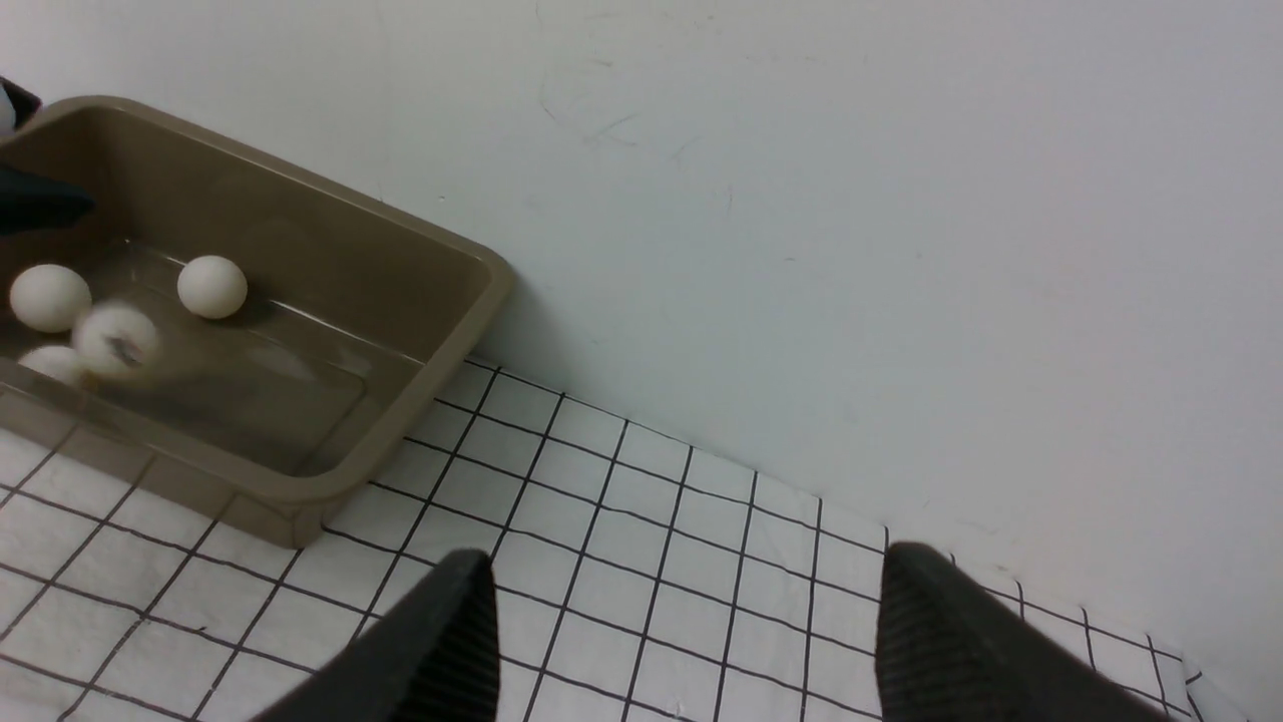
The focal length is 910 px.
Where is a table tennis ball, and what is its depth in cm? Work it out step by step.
Location: (51, 299)
Edge pixels: (25, 324), (72, 271)
Apparent span = √((72 − 25)² + (324 − 271)²) = 71 px
Actual span ≈ 4.1 cm
Depth = focal length × actual span / apparent span = 910 × 4.1 / 71 = 52.5 cm
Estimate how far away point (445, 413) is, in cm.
59.5
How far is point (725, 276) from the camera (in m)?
0.55
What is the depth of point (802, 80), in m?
0.47
